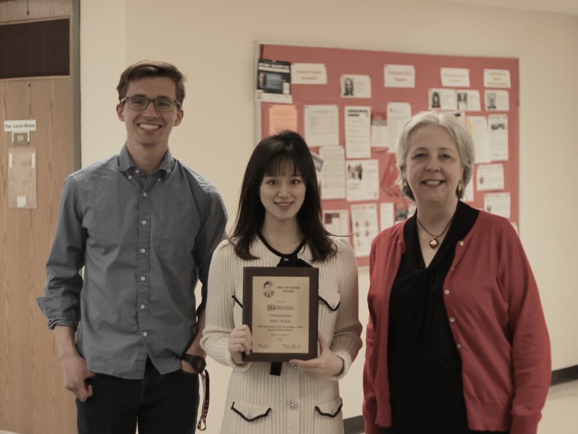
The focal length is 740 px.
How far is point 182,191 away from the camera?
2420mm

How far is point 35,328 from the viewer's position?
412 cm

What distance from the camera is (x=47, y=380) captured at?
409 centimetres

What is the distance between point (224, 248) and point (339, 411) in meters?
0.57

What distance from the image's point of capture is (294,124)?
4207 millimetres

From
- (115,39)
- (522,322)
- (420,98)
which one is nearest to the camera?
(522,322)

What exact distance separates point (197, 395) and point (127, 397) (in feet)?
0.84

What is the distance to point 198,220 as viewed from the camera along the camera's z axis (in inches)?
95.7

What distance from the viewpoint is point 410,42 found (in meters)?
4.69

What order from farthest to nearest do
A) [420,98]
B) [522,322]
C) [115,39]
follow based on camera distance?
[420,98], [115,39], [522,322]

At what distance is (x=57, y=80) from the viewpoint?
3.92 meters

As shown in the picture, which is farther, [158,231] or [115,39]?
[115,39]

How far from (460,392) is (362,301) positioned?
2528 mm

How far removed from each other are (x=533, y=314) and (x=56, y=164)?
2.76 metres

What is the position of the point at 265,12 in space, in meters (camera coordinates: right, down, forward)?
(-0.13, -1.13, 4.07)

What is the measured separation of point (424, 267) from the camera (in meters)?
2.18

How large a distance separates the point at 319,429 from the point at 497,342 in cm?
56

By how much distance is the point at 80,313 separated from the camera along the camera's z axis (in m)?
2.44

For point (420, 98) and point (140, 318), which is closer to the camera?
point (140, 318)

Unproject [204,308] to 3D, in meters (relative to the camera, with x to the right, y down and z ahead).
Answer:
(-0.28, 0.31, 2.48)

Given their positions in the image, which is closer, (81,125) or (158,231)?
(158,231)

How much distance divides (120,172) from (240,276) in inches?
23.0

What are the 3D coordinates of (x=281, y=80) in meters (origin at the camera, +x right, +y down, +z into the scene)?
(-0.04, -0.76, 4.13)
